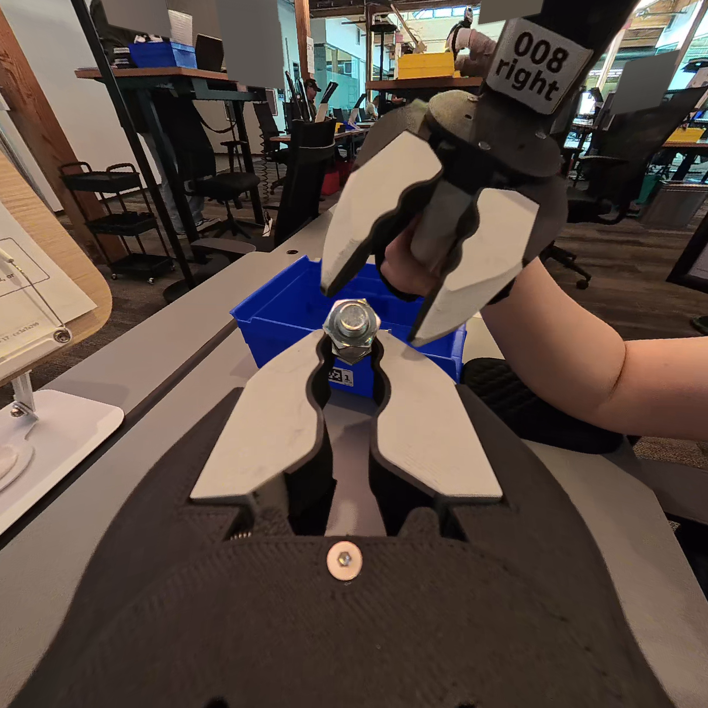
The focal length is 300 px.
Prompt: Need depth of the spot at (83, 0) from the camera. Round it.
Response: Roughly 119 centimetres from the viewpoint.

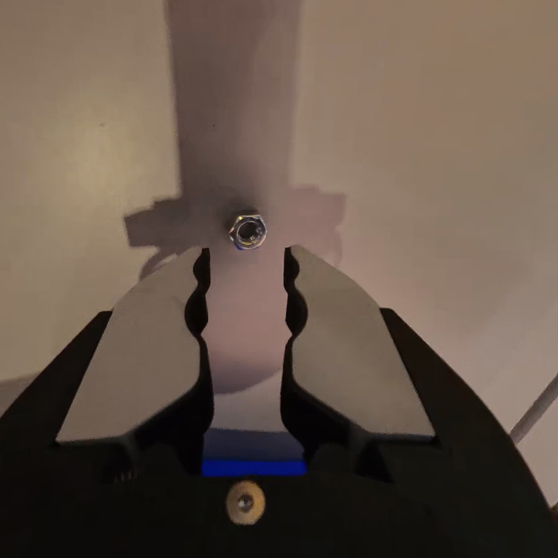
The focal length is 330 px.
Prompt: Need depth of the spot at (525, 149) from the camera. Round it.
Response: Roughly 18 centimetres from the viewpoint.

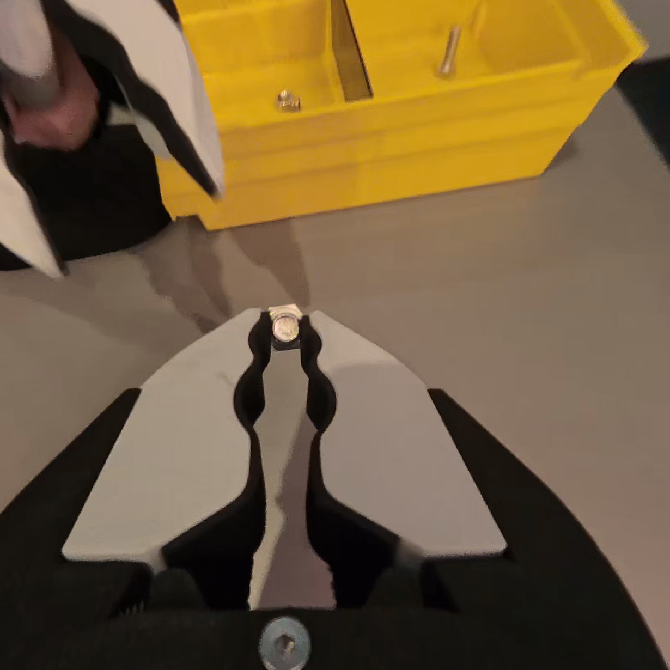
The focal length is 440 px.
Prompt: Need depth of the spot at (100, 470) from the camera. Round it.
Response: Roughly 7 centimetres from the viewpoint.

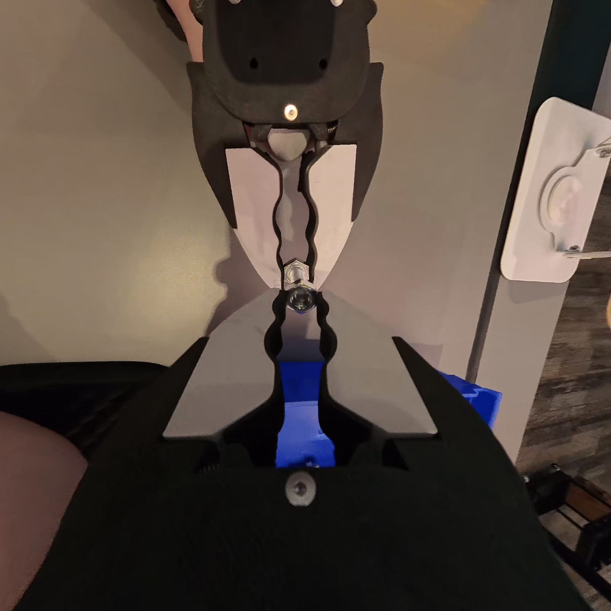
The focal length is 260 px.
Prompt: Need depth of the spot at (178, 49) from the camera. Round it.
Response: Roughly 21 centimetres from the viewpoint.

